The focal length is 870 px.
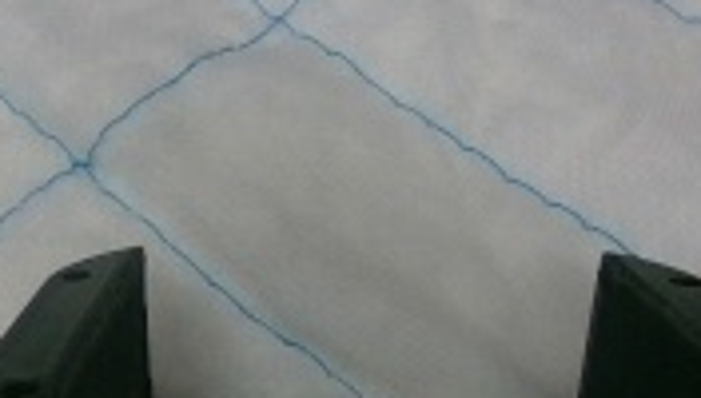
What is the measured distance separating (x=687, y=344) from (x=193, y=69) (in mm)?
86

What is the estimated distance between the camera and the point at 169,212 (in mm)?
121

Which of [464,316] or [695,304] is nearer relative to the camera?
[695,304]

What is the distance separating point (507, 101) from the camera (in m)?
0.139

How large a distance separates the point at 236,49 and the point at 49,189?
0.038 metres

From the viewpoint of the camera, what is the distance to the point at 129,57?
136 millimetres

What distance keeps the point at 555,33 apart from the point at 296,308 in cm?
6.6

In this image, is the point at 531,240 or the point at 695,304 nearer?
the point at 695,304

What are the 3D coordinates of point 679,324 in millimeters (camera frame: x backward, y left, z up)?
(-80, -29, -11)

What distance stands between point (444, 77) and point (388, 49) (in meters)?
0.010

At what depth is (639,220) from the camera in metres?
0.128

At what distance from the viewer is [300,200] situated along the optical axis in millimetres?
125

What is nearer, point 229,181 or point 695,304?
point 695,304

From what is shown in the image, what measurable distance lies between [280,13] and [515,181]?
48 millimetres

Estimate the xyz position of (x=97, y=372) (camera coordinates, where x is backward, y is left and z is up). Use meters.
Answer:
(-0.071, 0.022, -0.015)

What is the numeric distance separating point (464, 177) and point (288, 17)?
0.134 feet

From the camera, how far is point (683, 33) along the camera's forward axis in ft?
0.494

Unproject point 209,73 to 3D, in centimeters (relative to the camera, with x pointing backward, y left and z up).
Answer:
(-13.6, 2.2, 1.9)

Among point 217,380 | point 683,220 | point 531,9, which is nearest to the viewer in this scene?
point 217,380

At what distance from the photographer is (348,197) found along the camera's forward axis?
12.6cm

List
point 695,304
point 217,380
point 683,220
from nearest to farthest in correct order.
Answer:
point 695,304 → point 217,380 → point 683,220

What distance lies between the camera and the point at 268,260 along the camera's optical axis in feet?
0.390

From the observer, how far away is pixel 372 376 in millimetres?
111
